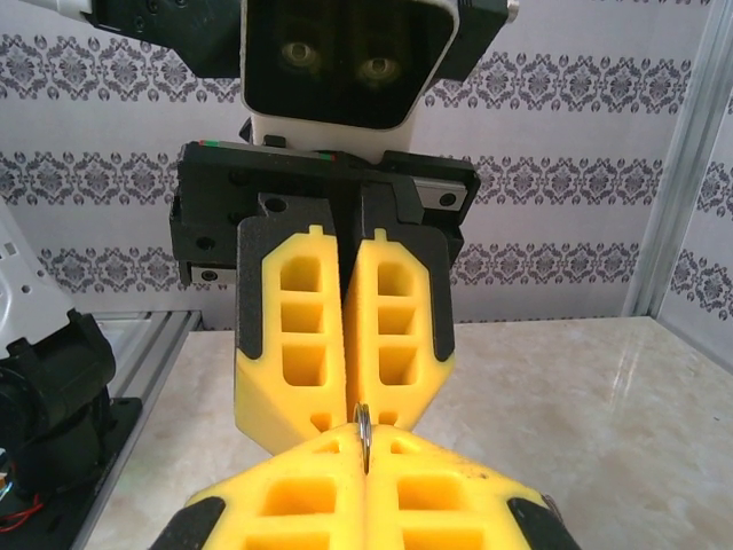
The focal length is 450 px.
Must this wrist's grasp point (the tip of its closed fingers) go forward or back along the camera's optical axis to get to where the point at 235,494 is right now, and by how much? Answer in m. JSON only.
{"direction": "back", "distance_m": 0.028}

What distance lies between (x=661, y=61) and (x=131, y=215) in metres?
0.767

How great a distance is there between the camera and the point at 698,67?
624 millimetres

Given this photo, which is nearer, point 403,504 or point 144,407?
point 403,504

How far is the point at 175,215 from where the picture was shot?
144 millimetres

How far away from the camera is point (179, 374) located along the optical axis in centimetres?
54.2

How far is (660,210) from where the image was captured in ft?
2.298

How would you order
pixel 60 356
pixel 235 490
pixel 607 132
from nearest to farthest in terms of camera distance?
pixel 235 490
pixel 60 356
pixel 607 132

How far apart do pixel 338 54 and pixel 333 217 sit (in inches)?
1.87

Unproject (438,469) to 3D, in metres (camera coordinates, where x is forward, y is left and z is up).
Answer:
(0.072, -0.011, -0.030)

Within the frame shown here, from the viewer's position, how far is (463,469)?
7.1 centimetres

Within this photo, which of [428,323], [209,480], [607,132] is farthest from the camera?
[607,132]

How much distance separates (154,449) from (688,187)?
79.2cm

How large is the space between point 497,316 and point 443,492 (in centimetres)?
71.2

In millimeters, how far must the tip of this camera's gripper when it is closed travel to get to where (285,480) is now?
27

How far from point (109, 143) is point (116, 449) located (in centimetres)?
38.8

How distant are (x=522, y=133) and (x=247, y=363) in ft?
2.078

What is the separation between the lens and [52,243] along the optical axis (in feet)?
2.056

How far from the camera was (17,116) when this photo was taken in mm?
559

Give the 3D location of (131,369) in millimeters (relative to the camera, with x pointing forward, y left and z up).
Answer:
(547, 288, -110)

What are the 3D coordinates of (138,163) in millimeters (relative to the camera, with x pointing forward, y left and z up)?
(596, 305, 155)

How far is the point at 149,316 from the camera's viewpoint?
668 mm

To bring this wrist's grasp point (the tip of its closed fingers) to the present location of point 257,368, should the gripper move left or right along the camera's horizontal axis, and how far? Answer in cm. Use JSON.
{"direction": "left", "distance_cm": 2.6}

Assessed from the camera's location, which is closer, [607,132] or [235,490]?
[235,490]

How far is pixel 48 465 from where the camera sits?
1.163 ft

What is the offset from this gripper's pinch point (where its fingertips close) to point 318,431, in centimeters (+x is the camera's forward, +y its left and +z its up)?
(0.8, 1.1, 0.1)
